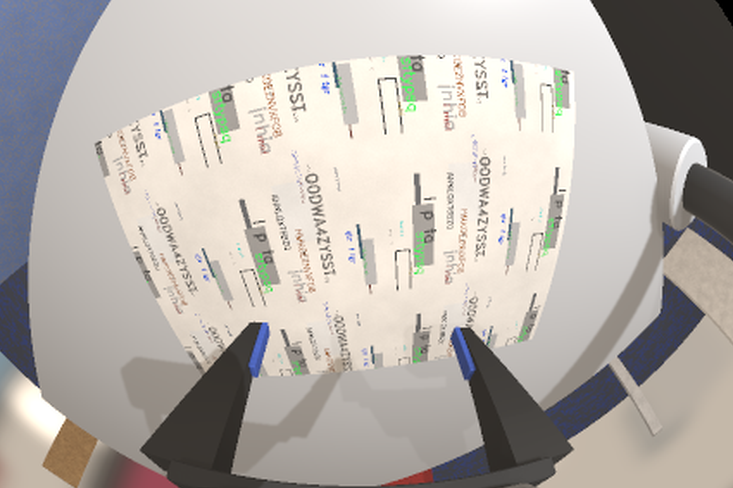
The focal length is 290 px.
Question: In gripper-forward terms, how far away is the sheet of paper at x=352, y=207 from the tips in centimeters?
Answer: roughly 6.5 cm

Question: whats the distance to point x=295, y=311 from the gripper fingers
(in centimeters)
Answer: roughly 8.6 cm

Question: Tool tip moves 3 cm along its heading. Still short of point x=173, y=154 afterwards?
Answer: yep

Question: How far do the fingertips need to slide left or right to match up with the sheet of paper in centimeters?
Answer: left 0.4 cm

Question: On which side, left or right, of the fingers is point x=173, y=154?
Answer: left

